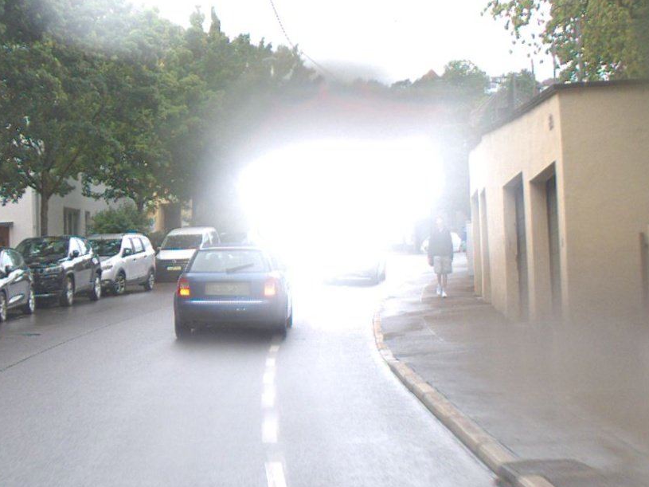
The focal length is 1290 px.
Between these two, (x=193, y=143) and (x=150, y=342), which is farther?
(x=193, y=143)

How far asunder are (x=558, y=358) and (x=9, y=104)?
19725 mm

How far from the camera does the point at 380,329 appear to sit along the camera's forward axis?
2156 cm

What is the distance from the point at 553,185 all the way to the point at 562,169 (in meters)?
2.56

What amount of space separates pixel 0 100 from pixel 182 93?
16663 millimetres

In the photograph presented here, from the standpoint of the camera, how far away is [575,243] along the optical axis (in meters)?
16.9

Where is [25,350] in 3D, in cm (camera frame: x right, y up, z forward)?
(-416, -142, 1766)

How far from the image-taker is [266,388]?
13491 mm

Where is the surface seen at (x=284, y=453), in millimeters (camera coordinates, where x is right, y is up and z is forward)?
(-297, -1472, 9510)

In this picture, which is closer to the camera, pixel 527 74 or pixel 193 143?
pixel 527 74

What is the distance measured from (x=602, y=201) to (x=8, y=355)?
317 inches

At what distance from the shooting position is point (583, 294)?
16.9m

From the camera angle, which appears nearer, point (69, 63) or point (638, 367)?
point (638, 367)

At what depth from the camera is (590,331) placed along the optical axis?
16.9m

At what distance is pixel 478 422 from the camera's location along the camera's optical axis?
34.4ft

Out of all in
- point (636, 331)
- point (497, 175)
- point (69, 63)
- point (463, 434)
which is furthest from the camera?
point (69, 63)

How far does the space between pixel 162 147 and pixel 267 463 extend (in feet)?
121

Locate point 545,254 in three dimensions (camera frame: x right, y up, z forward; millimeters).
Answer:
(3296, -160, 19704)

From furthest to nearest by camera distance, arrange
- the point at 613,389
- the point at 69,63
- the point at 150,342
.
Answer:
the point at 69,63, the point at 150,342, the point at 613,389

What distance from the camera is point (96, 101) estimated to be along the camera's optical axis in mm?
38957

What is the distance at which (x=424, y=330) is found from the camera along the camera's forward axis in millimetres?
20962

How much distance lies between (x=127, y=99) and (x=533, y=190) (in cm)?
2038

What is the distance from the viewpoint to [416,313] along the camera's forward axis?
25.4 meters
